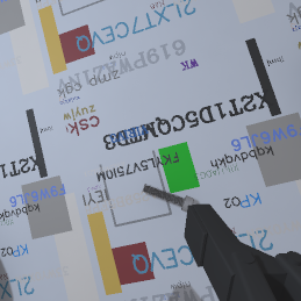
### Measure how far the bolt near <170, 196> and point <9, 8> are from each other. Use centimeters. Digits only.
23.5

### what depth is point <9, 8> at
Use centimeters. Digits only.
28.1

### Estimate depth: point <40, 180>. Use centimeters. Digits only.
27.0

### Measure the straight-line distance from point <273, 1> to point <279, 81>. Use centimeters. Digits only.
6.7

### camera to point <28, 241> distance pls
Use centimeters. Digits only.
26.7

### How much is the distance from point <28, 241> to point <40, 180> in centimeters? Digits only.
5.5

